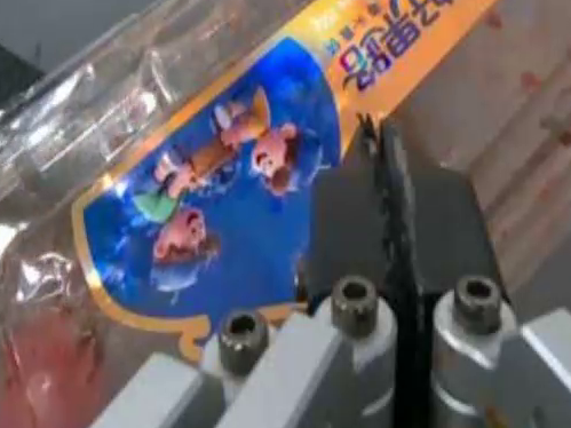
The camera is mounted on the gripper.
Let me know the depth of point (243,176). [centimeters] Point (243,176) sits about 14.3 centimeters away.
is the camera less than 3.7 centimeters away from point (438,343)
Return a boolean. False
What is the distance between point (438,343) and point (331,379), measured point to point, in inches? It's about 0.8 inches.
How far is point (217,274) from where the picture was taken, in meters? 0.133 meters from the camera.
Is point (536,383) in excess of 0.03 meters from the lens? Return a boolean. True
